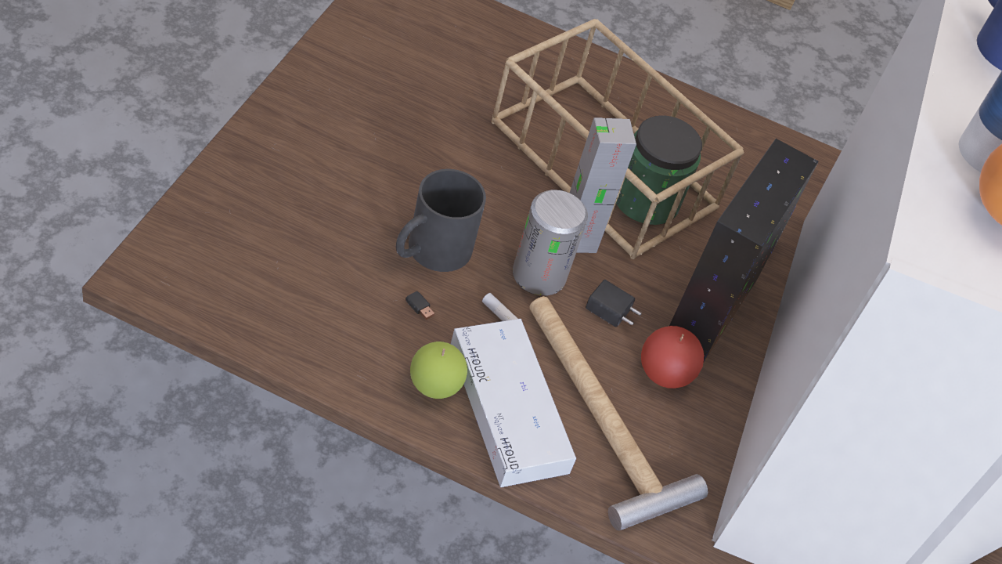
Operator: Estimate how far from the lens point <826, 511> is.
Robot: about 4.4 ft
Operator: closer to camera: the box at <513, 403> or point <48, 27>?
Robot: the box at <513, 403>
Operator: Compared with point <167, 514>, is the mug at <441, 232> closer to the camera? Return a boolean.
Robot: true
